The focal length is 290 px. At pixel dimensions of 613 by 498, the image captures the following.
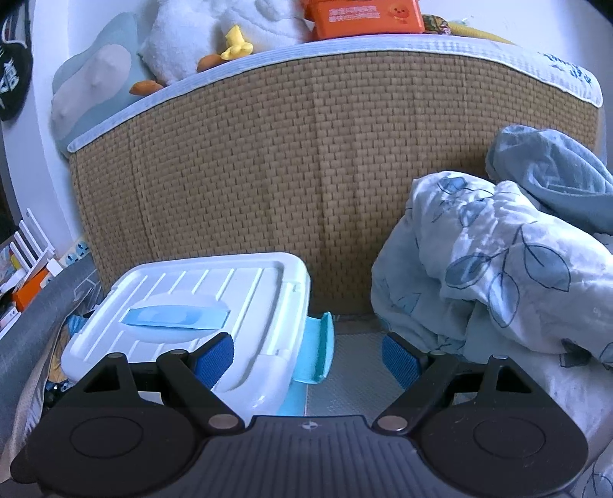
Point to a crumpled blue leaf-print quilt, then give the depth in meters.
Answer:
(498,276), 0.161 meters

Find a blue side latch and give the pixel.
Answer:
[317,349]

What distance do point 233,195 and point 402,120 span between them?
0.28 meters

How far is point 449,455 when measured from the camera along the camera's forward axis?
0.130 feet

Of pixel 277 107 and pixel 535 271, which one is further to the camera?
pixel 277 107

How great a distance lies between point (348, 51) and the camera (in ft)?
1.03

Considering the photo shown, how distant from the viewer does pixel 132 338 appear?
9.22 inches

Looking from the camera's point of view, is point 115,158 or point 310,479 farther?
point 115,158

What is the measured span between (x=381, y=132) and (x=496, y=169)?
17.2 centimetres

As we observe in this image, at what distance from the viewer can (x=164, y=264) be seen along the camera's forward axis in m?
0.33

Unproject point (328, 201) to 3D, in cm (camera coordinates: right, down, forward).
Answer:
(3.1, -10.5, 41.6)

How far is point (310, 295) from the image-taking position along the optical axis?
472 mm

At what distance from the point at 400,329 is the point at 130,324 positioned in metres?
0.31

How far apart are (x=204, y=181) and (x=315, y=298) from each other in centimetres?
26.7

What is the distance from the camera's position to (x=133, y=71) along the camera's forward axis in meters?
0.39

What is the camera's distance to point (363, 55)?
31.5cm

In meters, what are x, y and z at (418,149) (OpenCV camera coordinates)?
(0.165, -0.182, 0.372)

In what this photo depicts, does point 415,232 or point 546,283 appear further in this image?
point 415,232

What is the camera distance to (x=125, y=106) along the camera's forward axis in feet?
1.33
